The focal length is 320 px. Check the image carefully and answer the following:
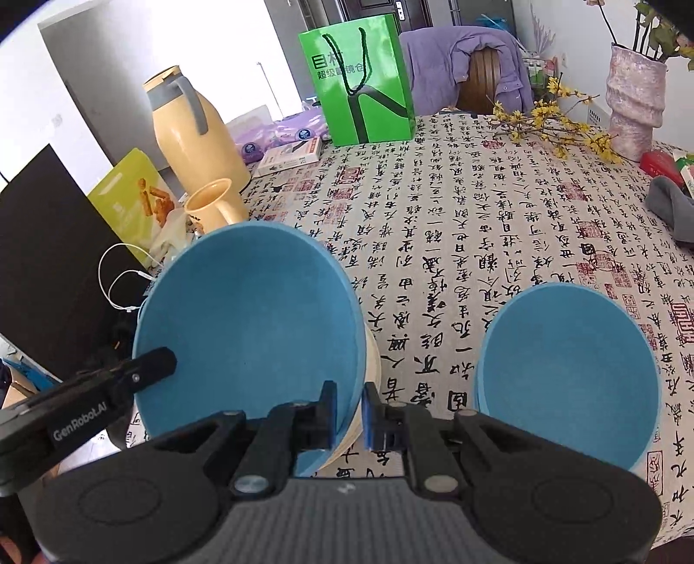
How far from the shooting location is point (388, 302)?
1.127 feet

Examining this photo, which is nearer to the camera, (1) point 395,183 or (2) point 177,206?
(1) point 395,183

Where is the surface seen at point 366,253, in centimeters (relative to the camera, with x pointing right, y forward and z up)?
(2.3, 39.6, 7.4)

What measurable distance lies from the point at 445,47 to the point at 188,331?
4.049 feet

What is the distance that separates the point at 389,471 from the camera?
0.241 meters

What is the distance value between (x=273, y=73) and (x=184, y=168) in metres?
2.391

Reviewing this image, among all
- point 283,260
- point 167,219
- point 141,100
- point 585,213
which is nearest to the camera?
point 283,260

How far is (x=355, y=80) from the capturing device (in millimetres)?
483

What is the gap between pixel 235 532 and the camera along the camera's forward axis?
0.136ft

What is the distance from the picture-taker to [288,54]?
204.1 centimetres

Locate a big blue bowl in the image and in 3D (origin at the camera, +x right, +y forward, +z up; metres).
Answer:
(247, 321), at (-0.061, 0.191, -0.005)

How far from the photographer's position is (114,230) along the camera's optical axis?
442mm

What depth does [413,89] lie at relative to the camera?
944 mm

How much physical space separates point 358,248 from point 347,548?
1.256 feet

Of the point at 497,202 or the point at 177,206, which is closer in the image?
the point at 497,202

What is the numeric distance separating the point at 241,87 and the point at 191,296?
2.997 metres

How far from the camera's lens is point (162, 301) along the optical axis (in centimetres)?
16.4

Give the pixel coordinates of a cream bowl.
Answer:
[371, 369]

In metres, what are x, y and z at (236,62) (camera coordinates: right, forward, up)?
(-0.959, 2.024, 2.155)
